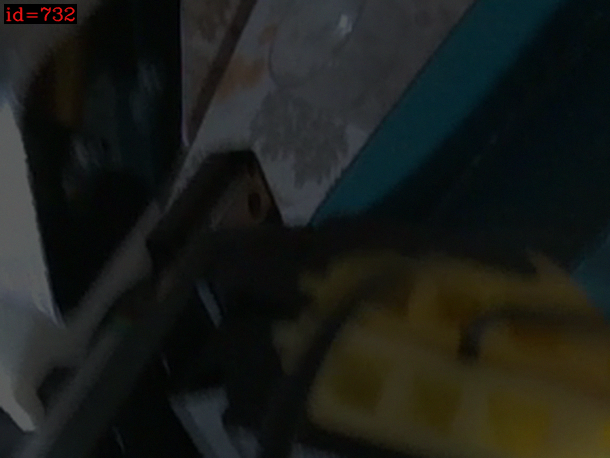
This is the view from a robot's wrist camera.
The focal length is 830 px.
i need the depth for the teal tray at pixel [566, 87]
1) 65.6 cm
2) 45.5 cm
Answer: 2
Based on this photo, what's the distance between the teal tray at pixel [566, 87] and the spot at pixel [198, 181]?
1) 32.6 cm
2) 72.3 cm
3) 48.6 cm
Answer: 1
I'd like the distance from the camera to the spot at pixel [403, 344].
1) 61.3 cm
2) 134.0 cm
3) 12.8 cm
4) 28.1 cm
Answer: 3
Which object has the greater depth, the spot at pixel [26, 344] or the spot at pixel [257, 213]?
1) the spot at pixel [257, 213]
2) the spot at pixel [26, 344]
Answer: 1
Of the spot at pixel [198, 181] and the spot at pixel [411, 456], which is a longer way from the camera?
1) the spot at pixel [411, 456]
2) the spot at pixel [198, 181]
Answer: 2
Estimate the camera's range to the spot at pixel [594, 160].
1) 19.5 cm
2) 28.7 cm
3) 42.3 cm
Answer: 3
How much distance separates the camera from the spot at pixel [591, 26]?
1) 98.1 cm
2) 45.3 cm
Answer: 2
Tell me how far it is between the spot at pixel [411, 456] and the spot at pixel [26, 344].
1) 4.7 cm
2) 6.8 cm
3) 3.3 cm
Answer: 2
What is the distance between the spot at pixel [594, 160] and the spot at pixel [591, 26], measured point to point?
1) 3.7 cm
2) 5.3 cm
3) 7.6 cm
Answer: 3
